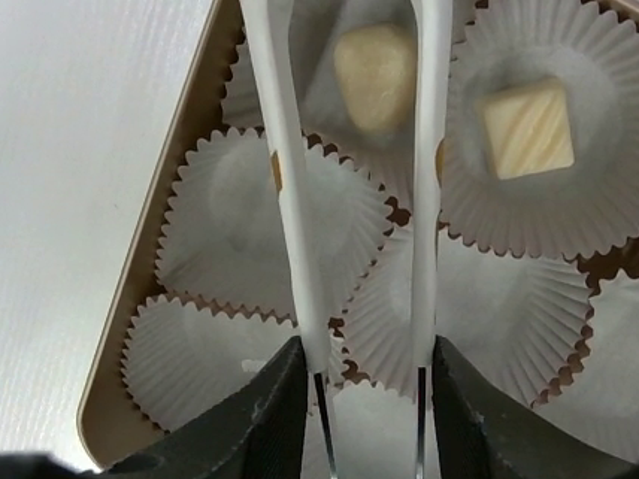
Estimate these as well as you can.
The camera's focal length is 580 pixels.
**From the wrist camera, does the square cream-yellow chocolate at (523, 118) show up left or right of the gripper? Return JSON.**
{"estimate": "right"}

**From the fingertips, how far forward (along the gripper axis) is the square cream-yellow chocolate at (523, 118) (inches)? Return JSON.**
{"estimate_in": 2.5}

